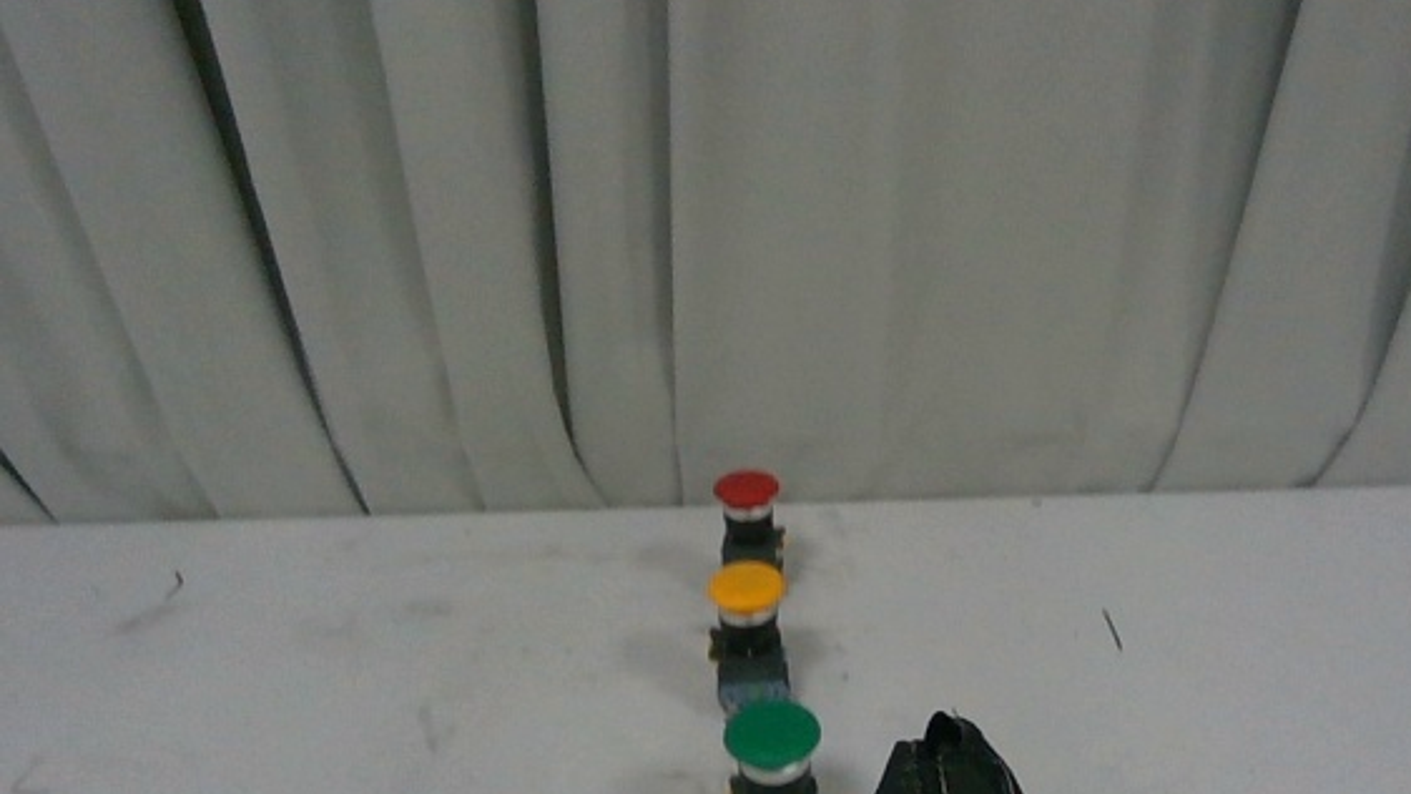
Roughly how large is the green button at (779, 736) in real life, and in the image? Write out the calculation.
Actual size ≈ 3.7 cm
Opposite edges: (724, 736), (819, 736)
Size in pixels = 819 - 724 = 95 px
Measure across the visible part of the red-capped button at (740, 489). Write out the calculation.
Actual size ≈ 3.6 cm
Opposite edges: (714, 489), (777, 489)
Size in pixels = 777 - 714 = 63 px
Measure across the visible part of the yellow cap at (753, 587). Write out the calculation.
Actual size ≈ 3.6 cm
Opposite edges: (709, 587), (784, 587)
Size in pixels = 784 - 709 = 75 px
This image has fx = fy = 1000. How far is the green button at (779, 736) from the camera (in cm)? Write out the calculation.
Distance from the camera = focal length × actual size / size in pixels = 1000 × 3.7 / 95 = 38.9 cm
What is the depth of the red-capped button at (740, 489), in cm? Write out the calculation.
Distance from the camera = focal length × actual size / size in pixels = 1000 × 3.6 / 63 = 57.1 cm
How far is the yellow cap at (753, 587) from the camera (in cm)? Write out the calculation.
Distance from the camera = focal length × actual size / size in pixels = 1000 × 3.6 / 75 = 48.0 cm
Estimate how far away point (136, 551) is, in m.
0.678
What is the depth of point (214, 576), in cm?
64.6
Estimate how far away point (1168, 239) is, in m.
0.592
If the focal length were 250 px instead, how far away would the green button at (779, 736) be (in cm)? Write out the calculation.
Distance from the camera = focal length × actual size / size in pixels = 250 × 3.7 / 95 = 9.7 cm
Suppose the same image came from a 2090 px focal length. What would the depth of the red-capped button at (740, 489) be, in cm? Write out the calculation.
Distance from the camera = focal length × actual size / size in pixels = 2090 × 3.6 / 63 = 119.4 cm
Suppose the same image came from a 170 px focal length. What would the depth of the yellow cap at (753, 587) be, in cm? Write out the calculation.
Distance from the camera = focal length × actual size / size in pixels = 170 × 3.6 / 75 = 8.2 cm
